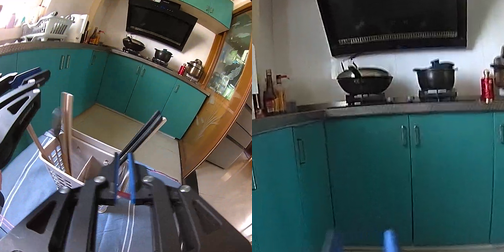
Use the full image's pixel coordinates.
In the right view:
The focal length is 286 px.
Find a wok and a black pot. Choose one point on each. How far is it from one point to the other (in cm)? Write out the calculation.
Wok: pixel (364, 81), depth ≈ 148.9 cm
Black pot: pixel (434, 74), depth ≈ 148.4 cm
Offset in the image plane ≈ 39.1 cm
Depth offset = 148.9 - 148.4 = 0.5 cm
Distance = √(offset in the image plane² + depth offset²) = √(39.1² + 0.5²) = 39.1 cm
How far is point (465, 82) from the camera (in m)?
1.74
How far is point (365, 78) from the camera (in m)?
1.48
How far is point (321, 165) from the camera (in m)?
1.37
